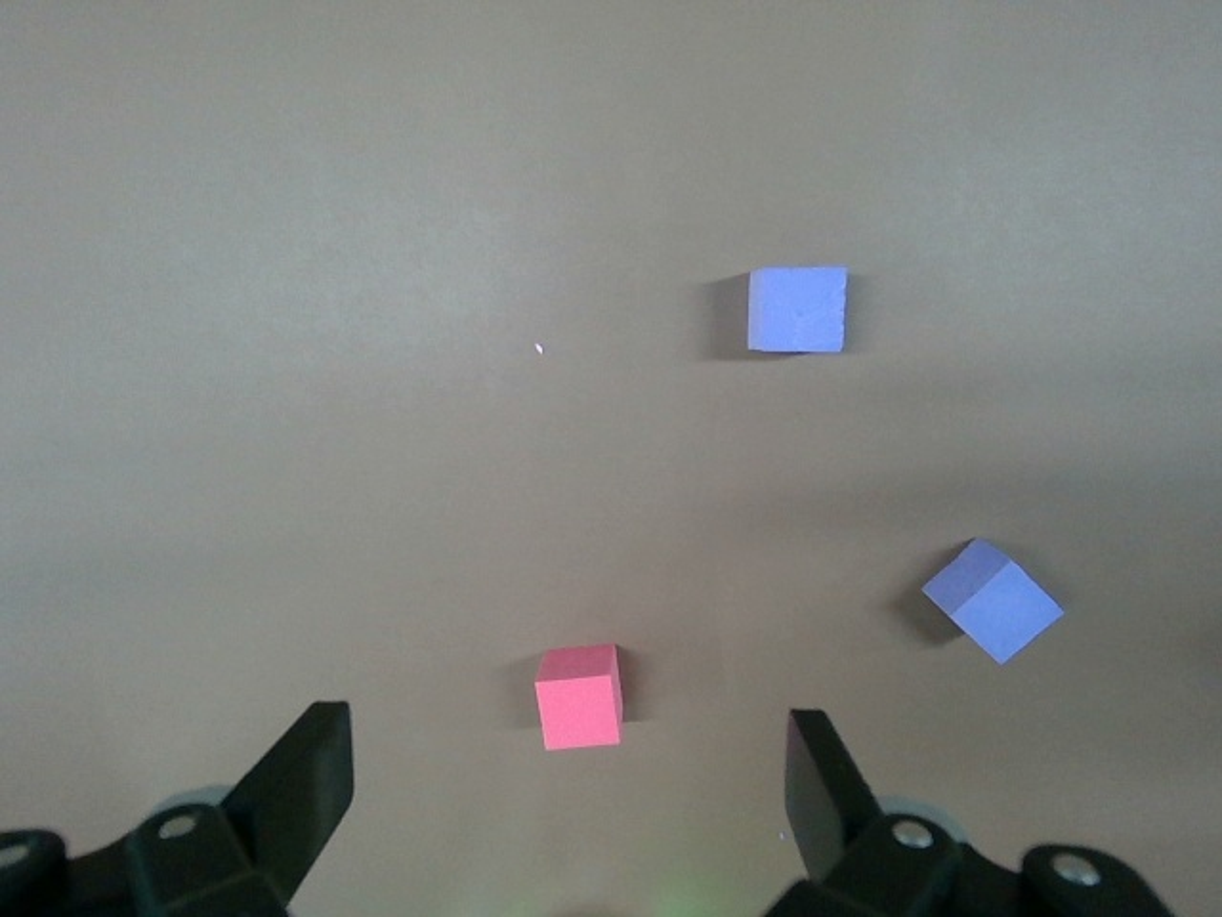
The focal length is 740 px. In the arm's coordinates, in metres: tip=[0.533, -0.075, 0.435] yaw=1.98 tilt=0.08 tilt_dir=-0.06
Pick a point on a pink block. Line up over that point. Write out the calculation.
Pink block: at (579, 677)
Where the gripper would land: (625, 455)
Error right in the image ≈ -0.037 m
Error up in the image ≈ -0.166 m
Image right, in the arm's axes = (cos(yaw), sin(yaw)) = (cos(1.98), sin(1.98)) = (-0.398, 0.917)
Image up, in the arm's axes = (-sin(yaw), cos(yaw)) = (-0.917, -0.398)
Move = error right · image right + error up · image up = -0.037 · (-0.398, 0.917) + (-0.166) · (-0.917, -0.398) = (0.167, 0.032) m
Target = tip + move = (0.533, -0.075) + (0.167, 0.032) = (0.700, -0.043) m
Distance to move = √(0.167² + 0.032²) = 0.170 m
Lined up to begin with (within 0.02 m)? 0.170 ≥ 0.02, so no
